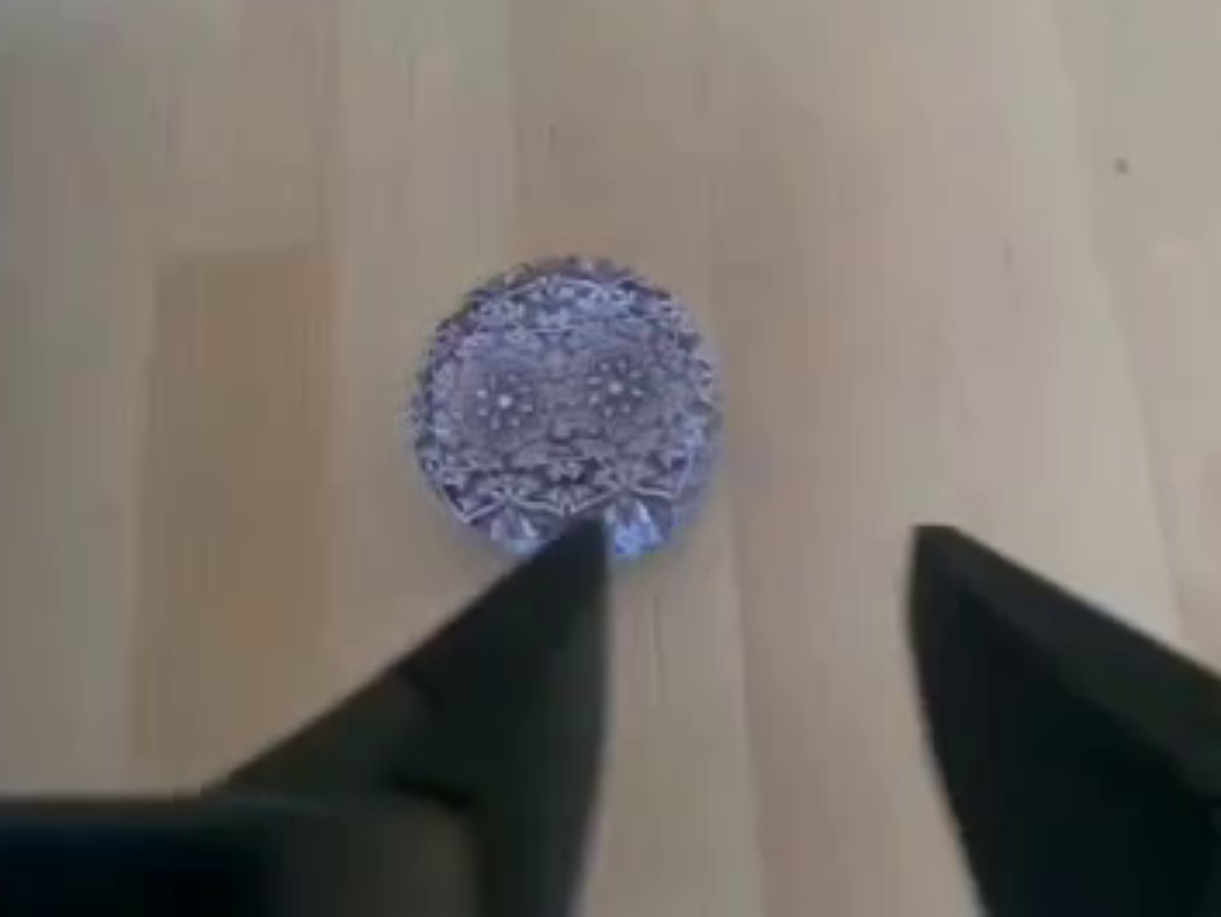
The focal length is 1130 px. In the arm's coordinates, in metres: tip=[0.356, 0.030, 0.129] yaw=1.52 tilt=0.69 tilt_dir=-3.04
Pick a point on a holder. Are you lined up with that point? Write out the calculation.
Holder: pixel (568, 406)
Spot straight below the gripper: (797, 674)
Error right in the image ≈ -0.045 m
Error up in the image ≈ 0.051 m
Image right, in the arm's axes = (cos(yaw), sin(yaw)) = (cos(1.52), sin(1.52)) = (0.051, 0.999)
Image up, in the arm's axes = (-sin(yaw), cos(yaw)) = (-0.999, 0.051)
Move = error right × image right + error up × image up = -0.045 × (0.051, 0.999) + 0.051 × (-0.999, 0.051) = (-0.053, -0.042) m
Goal = tip + move = (0.356, 0.030) + (-0.053, -0.042) = (0.303, -0.012) m
Length of the move = √((-0.053)² + (-0.042)²) = 0.068 m
Lined up (within 0.02 m)? 0.068 ≥ 0.02, so no
